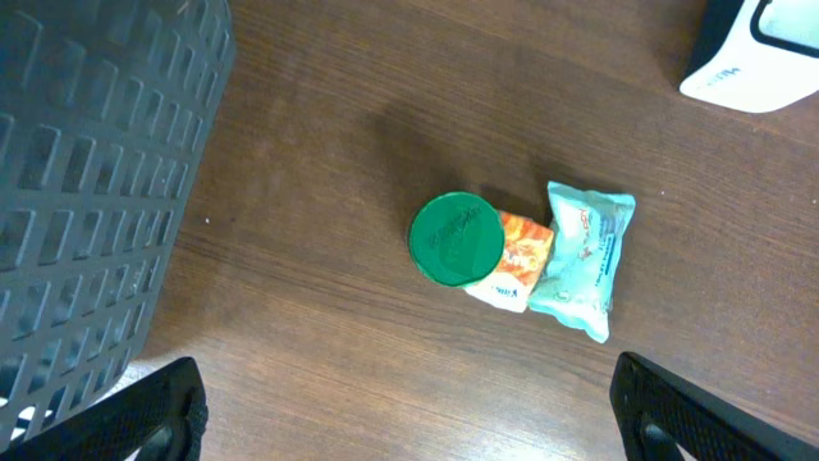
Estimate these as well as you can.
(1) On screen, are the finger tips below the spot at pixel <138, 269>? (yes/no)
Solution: Yes.
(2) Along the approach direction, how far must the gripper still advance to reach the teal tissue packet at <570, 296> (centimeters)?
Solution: Roughly 20.8 cm.
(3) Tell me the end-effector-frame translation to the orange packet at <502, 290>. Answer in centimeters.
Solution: The TCP reaches the orange packet at <502, 290> after a tool-frame translation of 7.5 cm to the right, 12.1 cm down and 21.5 cm forward.
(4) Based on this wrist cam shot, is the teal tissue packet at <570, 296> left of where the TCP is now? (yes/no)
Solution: no
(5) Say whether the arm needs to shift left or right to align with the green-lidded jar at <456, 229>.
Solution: right
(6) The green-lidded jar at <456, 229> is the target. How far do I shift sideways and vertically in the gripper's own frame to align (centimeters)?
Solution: The in-plane displacement from the gripper axis to the green-lidded jar at <456, 229> amounts to 3.1 cm to the right and 5.2 cm down.
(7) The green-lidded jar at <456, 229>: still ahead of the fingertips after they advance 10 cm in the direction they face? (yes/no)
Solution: yes
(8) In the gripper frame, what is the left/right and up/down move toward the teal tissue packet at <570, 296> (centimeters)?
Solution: Move the gripper 12.9 cm to the right and 12.3 cm down.
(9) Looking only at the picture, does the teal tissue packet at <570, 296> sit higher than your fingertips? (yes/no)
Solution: Yes.
